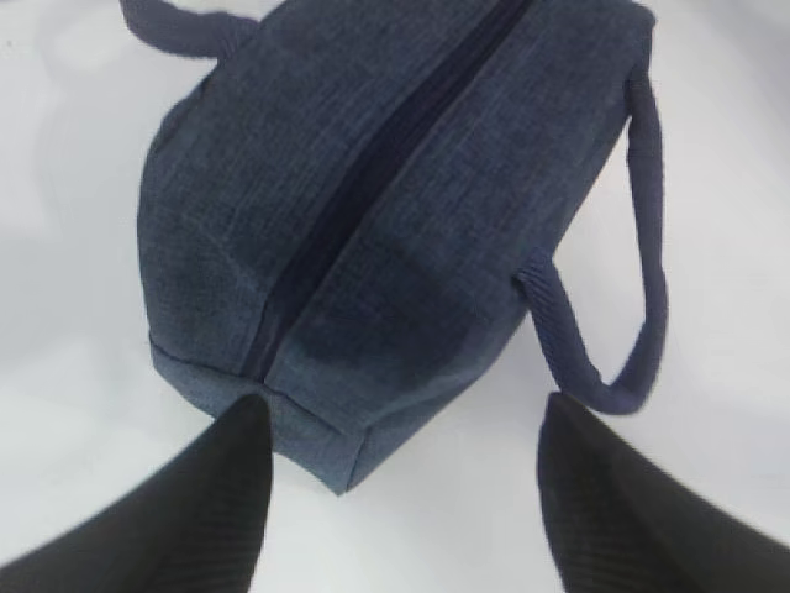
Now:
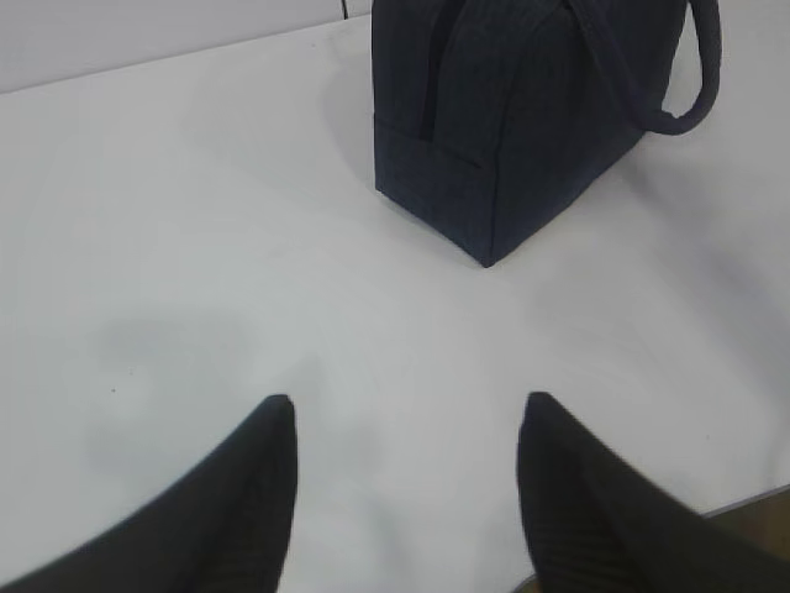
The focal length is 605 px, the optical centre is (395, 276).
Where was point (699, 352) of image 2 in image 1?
out of view
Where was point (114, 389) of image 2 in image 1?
out of view
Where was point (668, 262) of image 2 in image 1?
hidden
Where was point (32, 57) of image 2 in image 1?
out of view
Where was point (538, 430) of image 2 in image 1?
on the gripper
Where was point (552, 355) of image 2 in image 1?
out of view
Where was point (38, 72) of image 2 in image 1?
out of view
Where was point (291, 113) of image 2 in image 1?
[18, 214]
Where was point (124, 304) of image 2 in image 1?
out of view
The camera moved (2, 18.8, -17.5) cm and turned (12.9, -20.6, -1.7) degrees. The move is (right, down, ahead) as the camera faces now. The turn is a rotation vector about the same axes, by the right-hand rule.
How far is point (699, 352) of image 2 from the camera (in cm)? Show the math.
In image 1: out of view, so can't triangulate
Estimated depth ≈ 37.0 cm
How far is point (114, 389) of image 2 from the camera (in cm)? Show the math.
In image 1: out of view, so can't triangulate
Estimated depth ≈ 37.1 cm
